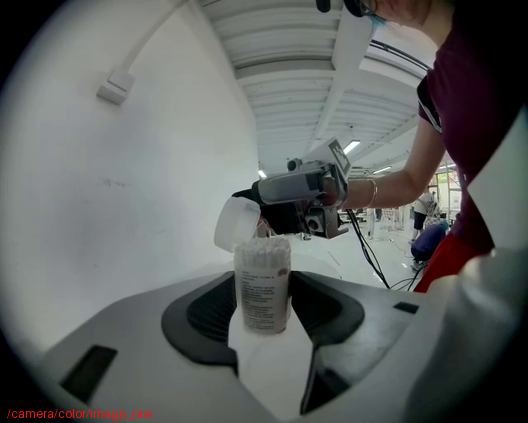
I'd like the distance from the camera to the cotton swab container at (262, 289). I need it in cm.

Roughly 7.8 cm from the viewpoint.

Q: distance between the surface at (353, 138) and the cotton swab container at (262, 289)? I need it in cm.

The distance is about 381.3 cm.

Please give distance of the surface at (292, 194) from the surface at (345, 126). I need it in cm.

About 318.4 cm, straight-line.

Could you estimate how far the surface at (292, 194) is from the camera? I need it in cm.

I'd say 12.0 cm.

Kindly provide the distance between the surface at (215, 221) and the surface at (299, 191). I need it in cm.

About 65.3 cm, straight-line.

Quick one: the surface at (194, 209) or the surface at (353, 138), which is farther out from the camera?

That's the surface at (353, 138).

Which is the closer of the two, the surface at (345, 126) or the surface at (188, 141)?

The surface at (188, 141) is in front.

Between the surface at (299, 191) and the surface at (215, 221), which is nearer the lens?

The surface at (299, 191) sits closer.

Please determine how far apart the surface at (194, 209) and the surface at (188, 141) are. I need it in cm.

Just about 31.3 cm.

